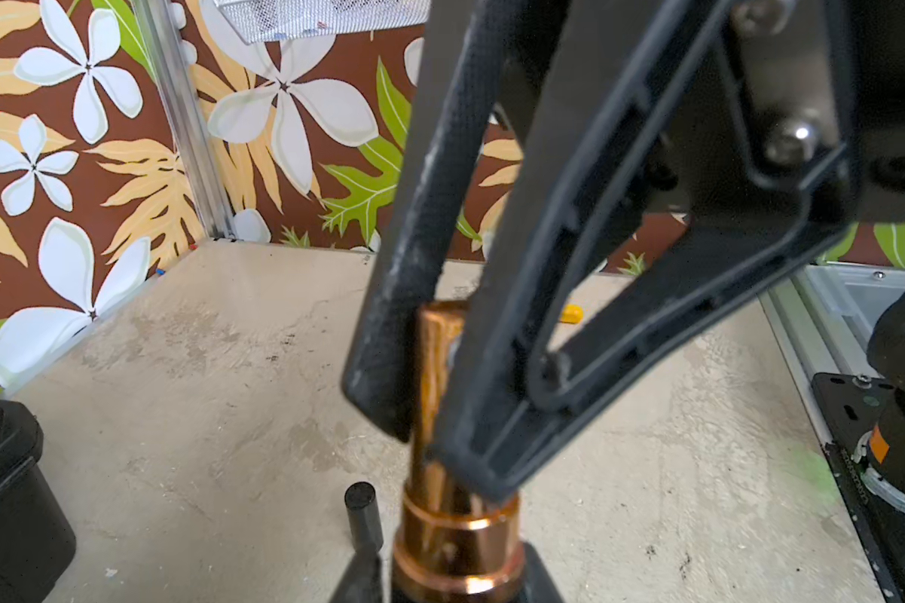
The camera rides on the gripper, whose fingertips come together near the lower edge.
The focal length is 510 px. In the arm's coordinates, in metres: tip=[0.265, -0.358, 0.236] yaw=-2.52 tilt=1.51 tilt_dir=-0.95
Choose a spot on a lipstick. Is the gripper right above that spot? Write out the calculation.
Lipstick: pixel (454, 555)
Where the gripper would land: (449, 571)
Offset right in the picture ≈ 0.003 m
Offset up in the picture ≈ -0.015 m (measured in the arm's xy plane; from this camera angle, the point appears above the landing spot)
Picture right, in the arm's axes = (cos(yaw), sin(yaw)) = (cos(-2.52), sin(-2.52)) = (-0.813, -0.582)
Picture up, in the arm's axes = (-sin(yaw), cos(yaw)) = (0.582, -0.813)
Move = offset right × picture right + offset up × picture up = 0.003 × (-0.813, -0.582) + (-0.015) × (0.582, -0.813) = (-0.011, 0.010) m
New position = tip + move = (0.265, -0.358) + (-0.011, 0.010) = (0.254, -0.348) m
Length of the move = √((-0.011)² + 0.010²) = 0.015 m
Lined up (within 0.02 m)? 0.015 < 0.02, so yes
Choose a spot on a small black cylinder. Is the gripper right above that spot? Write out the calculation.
Small black cylinder: pixel (364, 513)
Where the gripper would land: (449, 571)
Offset right in the picture ≈ -0.064 m
Offset up in the picture ≈ 0.149 m
Picture right, in the arm's axes = (cos(yaw), sin(yaw)) = (cos(-2.52), sin(-2.52)) = (-0.813, -0.582)
Picture up, in the arm's axes = (-sin(yaw), cos(yaw)) = (0.582, -0.813)
Move = offset right × picture right + offset up × picture up = -0.064 × (-0.813, -0.582) + 0.149 × (0.582, -0.813) = (0.139, -0.084) m
New position = tip + move = (0.265, -0.358) + (0.139, -0.084) = (0.404, -0.442) m
Length of the move = √(0.139² + (-0.084)²) = 0.162 m
Lined up (within 0.02 m)? 0.162 ≥ 0.02, so no
